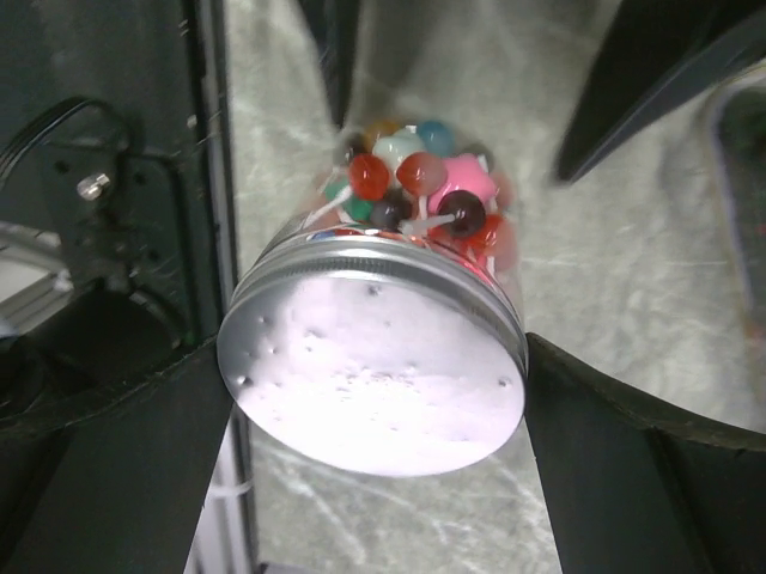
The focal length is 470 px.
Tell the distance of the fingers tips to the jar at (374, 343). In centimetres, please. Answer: ~3.6 centimetres
